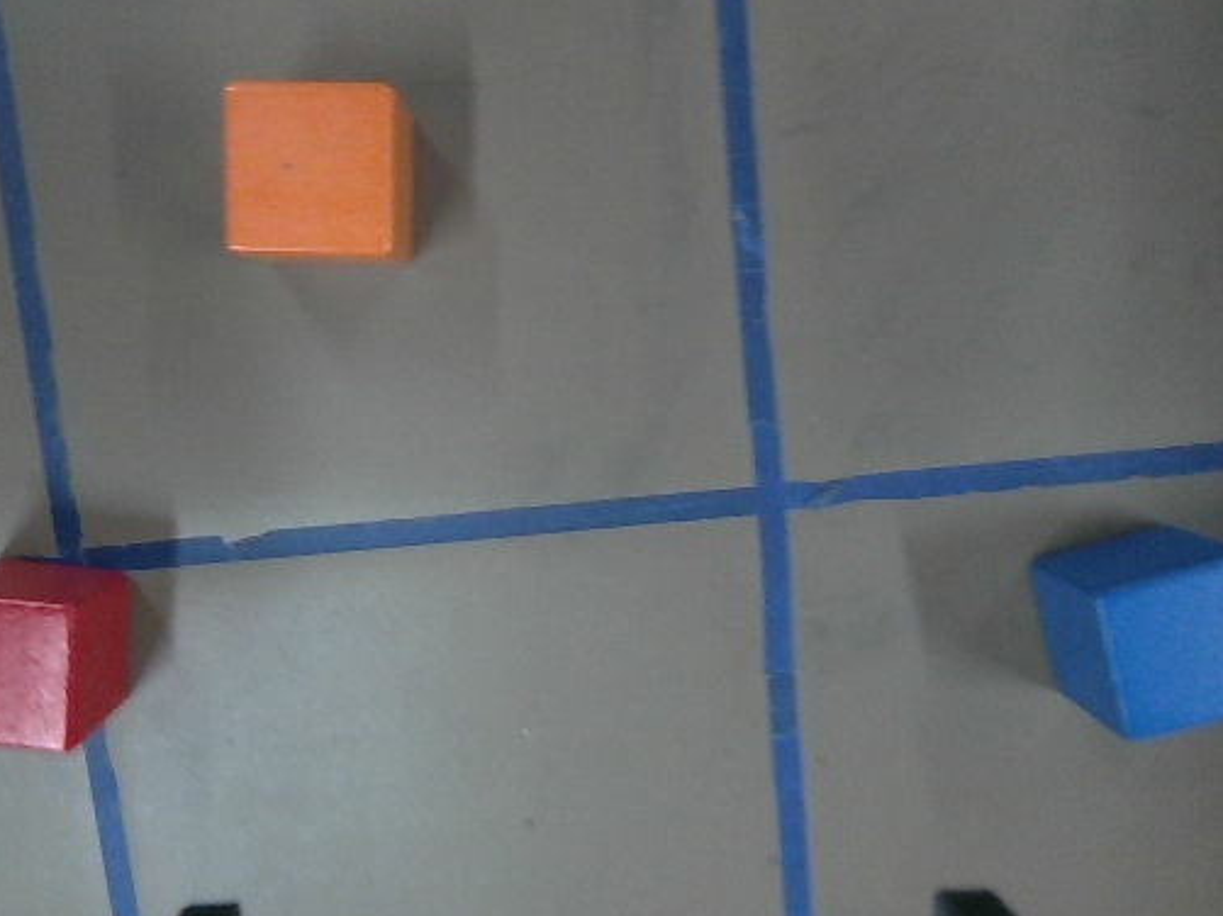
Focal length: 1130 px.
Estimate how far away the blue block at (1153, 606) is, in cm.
37.1
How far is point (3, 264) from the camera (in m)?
0.385
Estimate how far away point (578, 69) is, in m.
0.368
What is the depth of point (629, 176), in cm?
37.3
